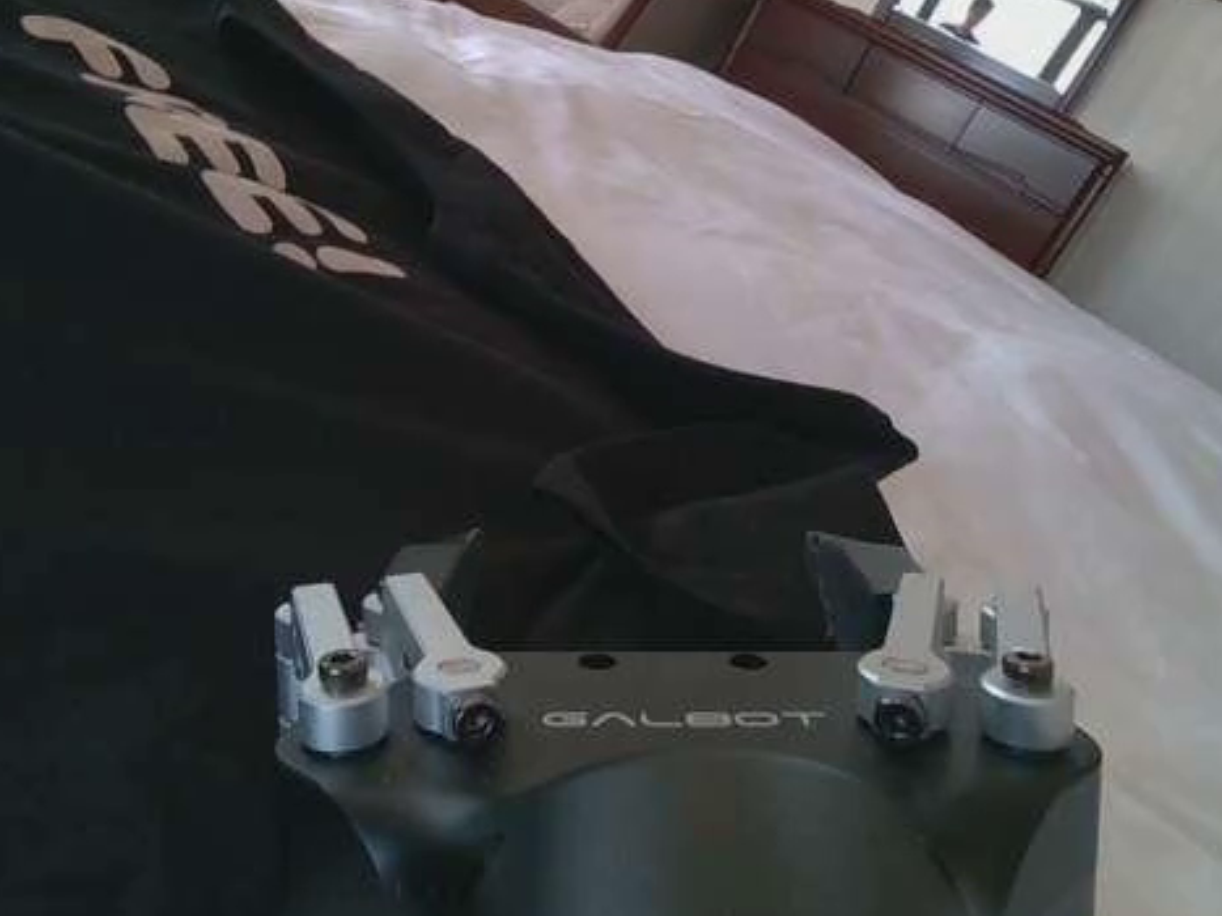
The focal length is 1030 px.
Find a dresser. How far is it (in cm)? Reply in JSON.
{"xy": [1008, 166], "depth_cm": 281.9}
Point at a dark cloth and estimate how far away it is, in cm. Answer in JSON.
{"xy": [166, 328], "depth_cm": 24.0}
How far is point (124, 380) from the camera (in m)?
0.219
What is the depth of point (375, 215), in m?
0.386
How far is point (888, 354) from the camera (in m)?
0.591
